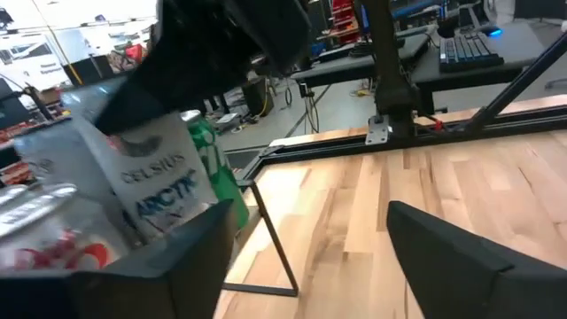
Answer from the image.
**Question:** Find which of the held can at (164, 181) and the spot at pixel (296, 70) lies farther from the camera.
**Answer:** spot at pixel (296, 70)

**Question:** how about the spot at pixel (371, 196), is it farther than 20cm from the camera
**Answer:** yes

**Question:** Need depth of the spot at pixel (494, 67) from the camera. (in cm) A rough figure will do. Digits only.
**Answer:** 83

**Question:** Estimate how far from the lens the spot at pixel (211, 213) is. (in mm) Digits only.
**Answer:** 92

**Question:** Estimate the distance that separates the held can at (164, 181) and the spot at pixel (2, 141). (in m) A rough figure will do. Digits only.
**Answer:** 3.34

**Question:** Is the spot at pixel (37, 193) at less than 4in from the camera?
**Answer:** no

